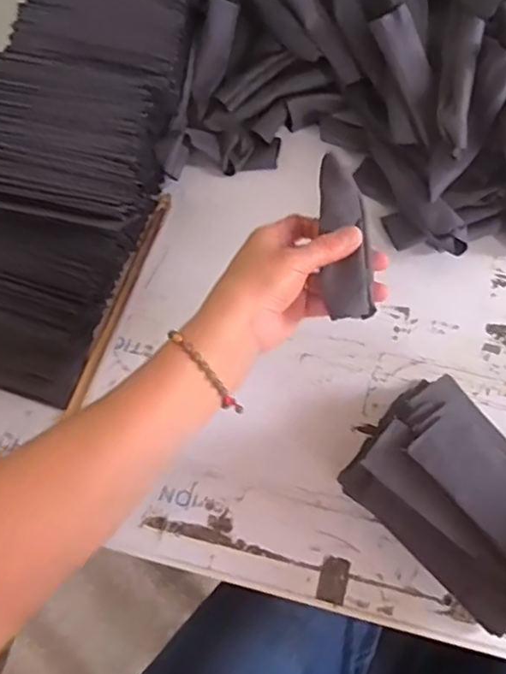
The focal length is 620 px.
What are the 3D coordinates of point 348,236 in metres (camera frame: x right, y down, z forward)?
(0.072, -0.075, 0.453)

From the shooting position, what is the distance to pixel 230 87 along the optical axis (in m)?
0.606

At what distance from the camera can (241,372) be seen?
43.7 cm

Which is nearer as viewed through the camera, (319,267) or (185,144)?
(319,267)

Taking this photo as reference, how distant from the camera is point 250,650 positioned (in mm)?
537

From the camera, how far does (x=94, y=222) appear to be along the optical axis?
1.711 ft

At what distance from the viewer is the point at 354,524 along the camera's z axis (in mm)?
498

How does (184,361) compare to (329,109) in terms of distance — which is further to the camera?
(329,109)

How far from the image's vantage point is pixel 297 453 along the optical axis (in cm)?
51.9

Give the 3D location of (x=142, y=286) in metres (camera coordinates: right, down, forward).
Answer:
(-0.100, -0.048, 0.581)

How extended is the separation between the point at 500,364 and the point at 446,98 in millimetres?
238

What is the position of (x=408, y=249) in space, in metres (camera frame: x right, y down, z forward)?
(0.146, -0.082, 0.563)

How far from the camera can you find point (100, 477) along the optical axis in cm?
38.5

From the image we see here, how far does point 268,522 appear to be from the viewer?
1.654 feet

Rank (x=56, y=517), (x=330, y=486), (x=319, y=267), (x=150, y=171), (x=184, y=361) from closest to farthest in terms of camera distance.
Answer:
(x=56, y=517)
(x=184, y=361)
(x=319, y=267)
(x=330, y=486)
(x=150, y=171)

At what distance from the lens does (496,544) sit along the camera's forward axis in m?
0.416

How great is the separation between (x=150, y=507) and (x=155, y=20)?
42.4 centimetres

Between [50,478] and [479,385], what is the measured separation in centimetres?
34.6

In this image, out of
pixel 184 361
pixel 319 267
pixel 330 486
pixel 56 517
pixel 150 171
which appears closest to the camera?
pixel 56 517

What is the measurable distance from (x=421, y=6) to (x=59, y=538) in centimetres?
51.2

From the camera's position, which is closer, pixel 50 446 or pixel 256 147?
pixel 50 446

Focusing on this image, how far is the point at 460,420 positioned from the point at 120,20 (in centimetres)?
45.1

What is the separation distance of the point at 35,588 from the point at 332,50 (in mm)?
491
